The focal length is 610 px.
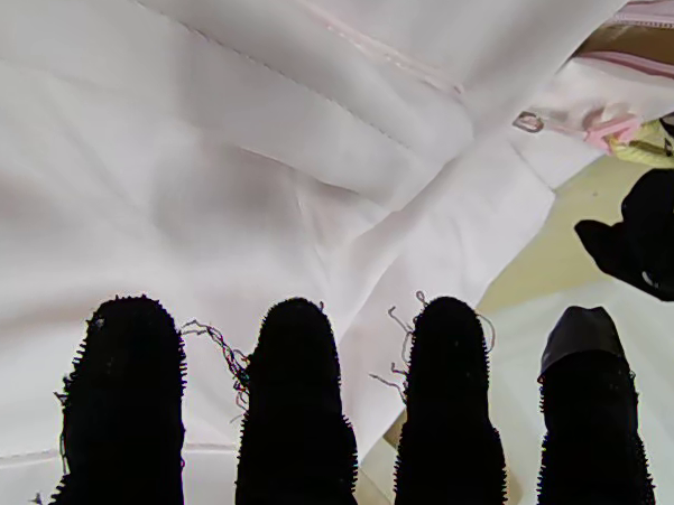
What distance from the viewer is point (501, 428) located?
21.77 inches

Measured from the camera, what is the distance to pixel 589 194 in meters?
0.424

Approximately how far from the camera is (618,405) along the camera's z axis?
110 mm

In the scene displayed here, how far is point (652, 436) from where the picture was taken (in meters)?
0.597

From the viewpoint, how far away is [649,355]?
0.655m

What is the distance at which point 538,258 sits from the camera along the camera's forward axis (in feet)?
1.652

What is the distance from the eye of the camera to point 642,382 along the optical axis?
0.631m

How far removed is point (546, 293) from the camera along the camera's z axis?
61.6 centimetres
